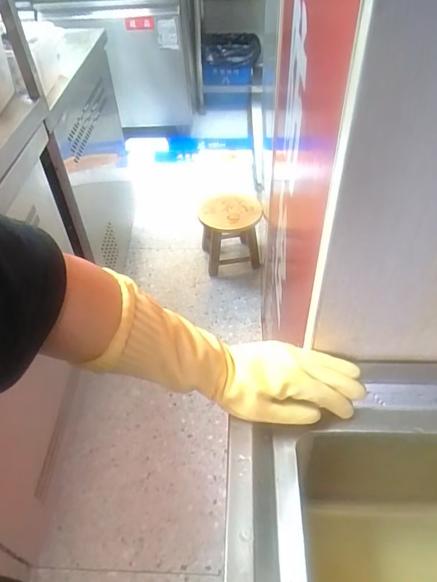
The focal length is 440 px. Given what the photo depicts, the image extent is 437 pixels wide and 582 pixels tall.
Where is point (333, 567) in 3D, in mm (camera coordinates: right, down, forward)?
(149, 358, 566)

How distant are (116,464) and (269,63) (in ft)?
5.252

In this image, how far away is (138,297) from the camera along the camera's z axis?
378mm

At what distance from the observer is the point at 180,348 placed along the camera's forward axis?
0.407 meters

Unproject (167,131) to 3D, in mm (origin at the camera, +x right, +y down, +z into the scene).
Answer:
(-256, -806, 2211)

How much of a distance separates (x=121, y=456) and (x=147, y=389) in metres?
0.211

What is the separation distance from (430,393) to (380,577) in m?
0.264

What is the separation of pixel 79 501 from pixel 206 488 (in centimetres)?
33.8

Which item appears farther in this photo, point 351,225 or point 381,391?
point 381,391

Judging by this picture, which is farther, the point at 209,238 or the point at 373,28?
the point at 209,238

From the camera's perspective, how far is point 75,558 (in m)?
1.060

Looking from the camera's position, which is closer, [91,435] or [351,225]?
[351,225]

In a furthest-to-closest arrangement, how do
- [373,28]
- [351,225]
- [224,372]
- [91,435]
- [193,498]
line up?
[91,435] > [193,498] > [224,372] > [351,225] > [373,28]

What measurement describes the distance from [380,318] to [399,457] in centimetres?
18.3

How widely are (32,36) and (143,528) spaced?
1.264 meters

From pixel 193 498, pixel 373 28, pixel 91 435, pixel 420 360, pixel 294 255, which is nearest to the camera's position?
pixel 373 28

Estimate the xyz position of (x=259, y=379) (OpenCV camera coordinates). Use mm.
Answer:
(40, 87, 430)

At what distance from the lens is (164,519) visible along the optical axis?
1.118 m

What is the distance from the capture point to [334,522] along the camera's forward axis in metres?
0.593

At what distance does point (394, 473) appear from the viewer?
1.835ft

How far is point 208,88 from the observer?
2.100 metres

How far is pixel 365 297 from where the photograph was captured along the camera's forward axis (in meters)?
0.436

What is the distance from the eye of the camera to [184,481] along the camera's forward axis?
3.863 ft
